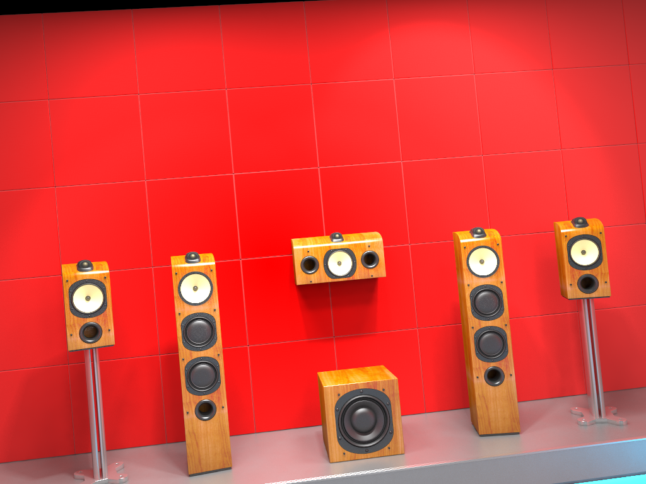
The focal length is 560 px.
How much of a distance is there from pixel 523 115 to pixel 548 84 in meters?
0.26

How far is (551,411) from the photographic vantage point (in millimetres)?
3118

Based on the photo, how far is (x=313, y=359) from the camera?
3.25m

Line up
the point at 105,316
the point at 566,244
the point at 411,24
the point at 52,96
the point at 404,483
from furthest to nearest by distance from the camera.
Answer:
the point at 411,24 → the point at 52,96 → the point at 566,244 → the point at 105,316 → the point at 404,483

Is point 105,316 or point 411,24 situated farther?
point 411,24

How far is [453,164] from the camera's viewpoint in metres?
3.37

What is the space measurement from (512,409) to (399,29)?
2.25 meters

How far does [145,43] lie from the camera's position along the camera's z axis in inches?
127

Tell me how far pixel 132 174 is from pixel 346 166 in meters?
1.23

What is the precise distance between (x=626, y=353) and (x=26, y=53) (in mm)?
3957

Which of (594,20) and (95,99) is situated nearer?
(95,99)

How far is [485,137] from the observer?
134 inches

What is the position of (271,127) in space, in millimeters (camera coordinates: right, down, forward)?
(-301, -671, 3279)

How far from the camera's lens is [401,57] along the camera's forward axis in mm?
3369

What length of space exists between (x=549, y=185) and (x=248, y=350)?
2.06 metres

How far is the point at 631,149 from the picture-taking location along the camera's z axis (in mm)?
3478

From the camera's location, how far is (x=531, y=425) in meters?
2.91

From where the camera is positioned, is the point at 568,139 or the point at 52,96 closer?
the point at 52,96

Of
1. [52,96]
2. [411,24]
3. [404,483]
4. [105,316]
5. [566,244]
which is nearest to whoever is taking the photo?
[404,483]

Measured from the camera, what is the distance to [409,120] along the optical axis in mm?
3358

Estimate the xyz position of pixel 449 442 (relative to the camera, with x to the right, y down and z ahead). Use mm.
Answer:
(626, 992, 2770)

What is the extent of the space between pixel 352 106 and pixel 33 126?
71.9 inches

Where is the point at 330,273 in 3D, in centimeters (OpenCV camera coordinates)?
(4, 17, 305)
